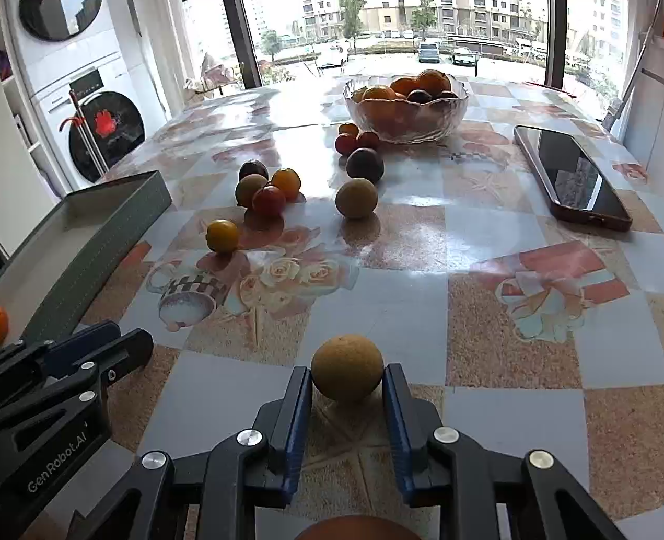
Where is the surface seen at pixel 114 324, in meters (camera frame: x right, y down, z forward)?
(-0.134, 0.030, 0.162)

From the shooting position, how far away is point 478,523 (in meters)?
0.04

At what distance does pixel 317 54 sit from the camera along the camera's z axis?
2.63 metres

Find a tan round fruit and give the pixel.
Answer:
(347, 367)

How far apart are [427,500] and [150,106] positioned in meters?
2.10

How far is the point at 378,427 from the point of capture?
0.369ft

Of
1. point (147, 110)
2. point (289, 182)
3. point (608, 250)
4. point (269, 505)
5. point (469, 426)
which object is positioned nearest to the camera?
point (269, 505)

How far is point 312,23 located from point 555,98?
9.678 feet

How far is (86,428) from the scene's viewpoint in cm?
7.6

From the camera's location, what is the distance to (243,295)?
0.17 m

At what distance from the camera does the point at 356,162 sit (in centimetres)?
22.9

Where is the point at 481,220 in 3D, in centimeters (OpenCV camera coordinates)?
(9.6, -3.3, 19.0)

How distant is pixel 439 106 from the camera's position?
24.1 centimetres

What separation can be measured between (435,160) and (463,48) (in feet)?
11.14

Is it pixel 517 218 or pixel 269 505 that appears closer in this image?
pixel 269 505

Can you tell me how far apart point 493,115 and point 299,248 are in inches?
12.27

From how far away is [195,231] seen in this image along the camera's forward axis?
0.765ft

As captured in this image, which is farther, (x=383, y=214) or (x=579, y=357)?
(x=383, y=214)
